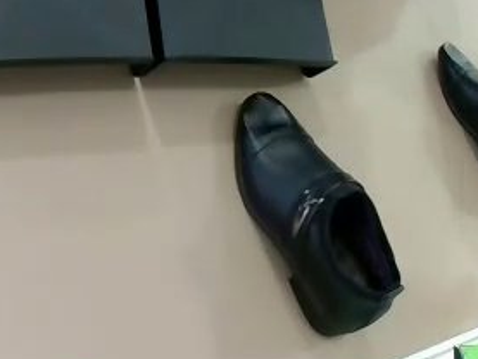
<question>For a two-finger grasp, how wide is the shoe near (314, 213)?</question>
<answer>10.4 centimeters.</answer>
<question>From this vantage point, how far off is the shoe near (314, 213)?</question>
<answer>56.9 centimeters.</answer>
